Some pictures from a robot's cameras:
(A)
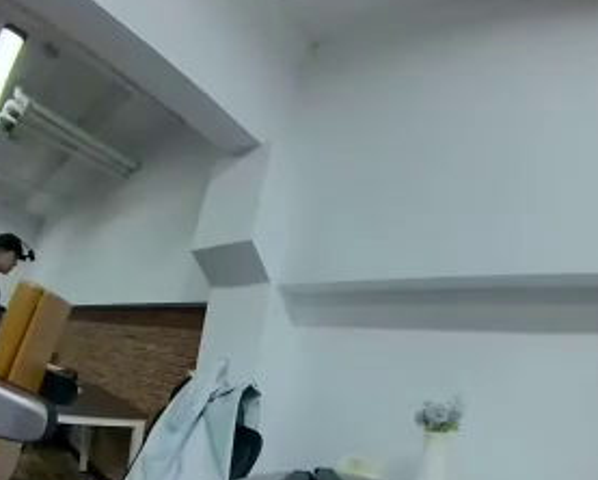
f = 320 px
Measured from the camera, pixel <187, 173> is 7.7 feet away.
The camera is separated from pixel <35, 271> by 14.2 feet.
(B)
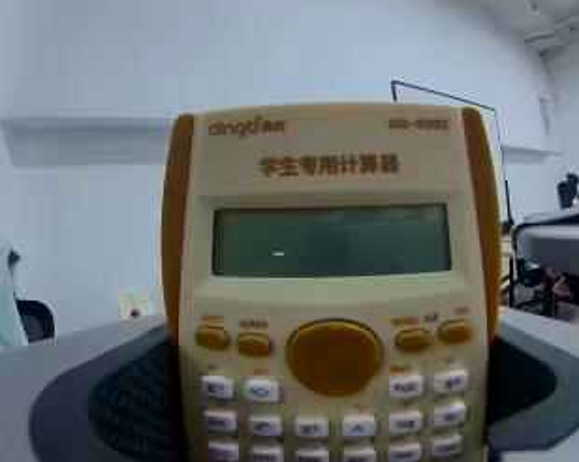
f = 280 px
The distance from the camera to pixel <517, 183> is 7.6 feet.
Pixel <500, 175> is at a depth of 5.8 feet.
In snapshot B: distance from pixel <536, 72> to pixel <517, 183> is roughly 6.8 feet
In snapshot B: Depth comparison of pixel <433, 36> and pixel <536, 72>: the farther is pixel <536, 72>.
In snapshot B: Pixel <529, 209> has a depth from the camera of 8.0 feet.
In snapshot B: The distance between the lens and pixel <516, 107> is 7.4 feet.
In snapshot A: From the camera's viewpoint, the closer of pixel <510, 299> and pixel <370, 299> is pixel <510, 299>.
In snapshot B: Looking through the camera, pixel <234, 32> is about 3.4 feet away.
